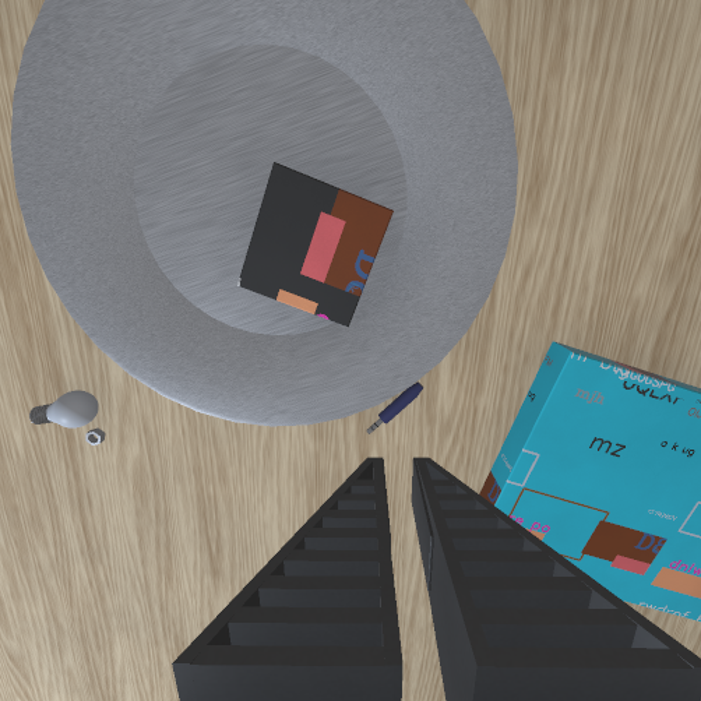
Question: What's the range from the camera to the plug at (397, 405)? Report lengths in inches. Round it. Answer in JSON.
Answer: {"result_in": 9}

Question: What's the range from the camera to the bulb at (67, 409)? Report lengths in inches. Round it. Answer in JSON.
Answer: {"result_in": 9}

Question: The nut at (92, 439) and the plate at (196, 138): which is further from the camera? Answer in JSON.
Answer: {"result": "nut"}

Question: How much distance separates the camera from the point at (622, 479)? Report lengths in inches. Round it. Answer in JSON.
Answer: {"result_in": 9}

